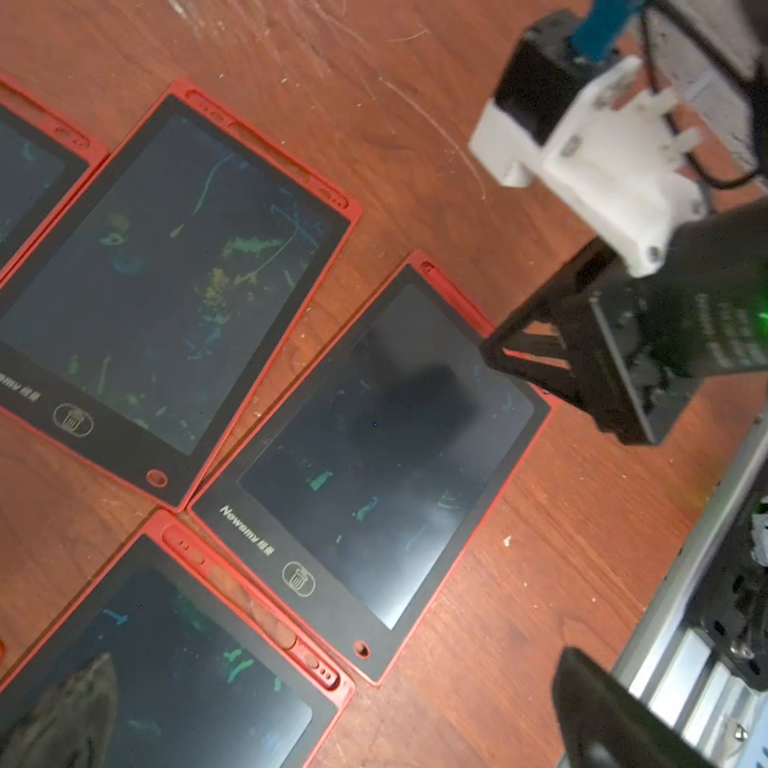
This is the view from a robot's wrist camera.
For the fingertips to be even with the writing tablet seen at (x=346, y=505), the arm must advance 15.0 centimeters.
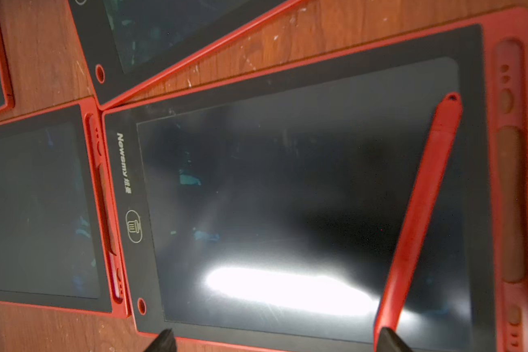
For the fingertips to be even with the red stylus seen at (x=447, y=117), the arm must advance 5.2 centimeters.
